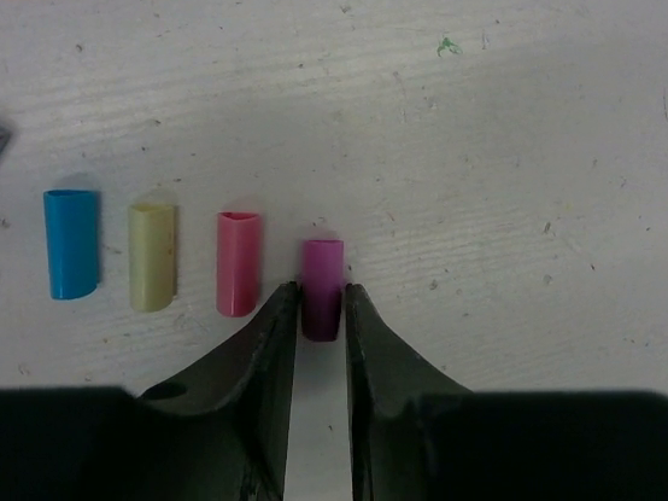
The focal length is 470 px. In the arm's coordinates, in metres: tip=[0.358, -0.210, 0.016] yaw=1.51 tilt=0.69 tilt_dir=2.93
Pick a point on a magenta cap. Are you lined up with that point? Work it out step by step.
Magenta cap: at (321, 254)
Spot straight below the gripper: (328, 292)
Gap right in the picture ≈ -0.003 m
Gap up in the picture ≈ 0.013 m
Picture right, in the arm's axes = (cos(yaw), sin(yaw)) = (cos(1.51), sin(1.51)) = (0.061, 0.998)
Picture up, in the arm's axes = (-sin(yaw), cos(yaw)) = (-0.998, 0.061)
Move = gap right × picture right + gap up × picture up = -0.003 × (0.061, 0.998) + 0.013 × (-0.998, 0.061) = (-0.013, -0.002) m
Goal = tip + move = (0.358, -0.210) + (-0.013, -0.002) = (0.345, -0.212) m
Distance to move = √((-0.013)² + (-0.002)²) = 0.013 m
Lined up (within 0.02 m)? 0.013 < 0.02, so yes
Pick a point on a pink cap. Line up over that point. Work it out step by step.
Pink cap: at (239, 252)
Spot straight below the gripper: (328, 292)
Gap right in the picture ≈ -0.027 m
Gap up in the picture ≈ 0.014 m
Picture right, in the arm's axes = (cos(yaw), sin(yaw)) = (cos(1.51), sin(1.51)) = (0.061, 0.998)
Picture up, in the arm's axes = (-sin(yaw), cos(yaw)) = (-0.998, 0.061)
Move = gap right × picture right + gap up × picture up = -0.027 × (0.061, 0.998) + 0.014 × (-0.998, 0.061) = (-0.016, -0.026) m
Goal = tip + move = (0.358, -0.210) + (-0.016, -0.026) = (0.342, -0.236) m
Distance to move = √((-0.016)² + (-0.026)²) = 0.031 m
Lined up before the move (within 0.02 m)? 0.031 ≥ 0.02, so no
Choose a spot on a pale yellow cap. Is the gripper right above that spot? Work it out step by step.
Pale yellow cap: at (150, 220)
Spot straight below the gripper: (328, 292)
Gap right in the picture ≈ -0.052 m
Gap up in the picture ≈ 0.024 m
Picture right, in the arm's axes = (cos(yaw), sin(yaw)) = (cos(1.51), sin(1.51)) = (0.061, 0.998)
Picture up, in the arm's axes = (-sin(yaw), cos(yaw)) = (-0.998, 0.061)
Move = gap right × picture right + gap up × picture up = -0.052 × (0.061, 0.998) + 0.024 × (-0.998, 0.061) = (-0.027, -0.050) m
Goal = tip + move = (0.358, -0.210) + (-0.027, -0.050) = (0.331, -0.260) m
Distance to move = √((-0.027)² + (-0.050)²) = 0.057 m
Lined up (within 0.02 m)? 0.057 ≥ 0.02, so no
